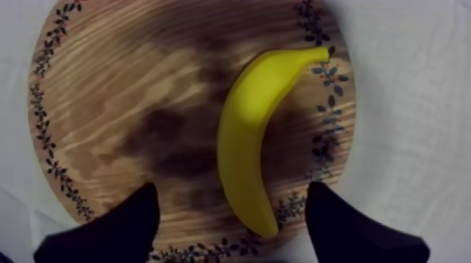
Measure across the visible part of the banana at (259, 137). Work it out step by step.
Physical size ≈ 12.3 cm
Endpoints: (237, 215), (285, 50)
Size in pixels = √((285 − 237)² + (215 − 50)²) = 172 px
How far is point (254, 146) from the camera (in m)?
0.180
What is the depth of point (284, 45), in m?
0.194
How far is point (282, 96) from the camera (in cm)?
18.3
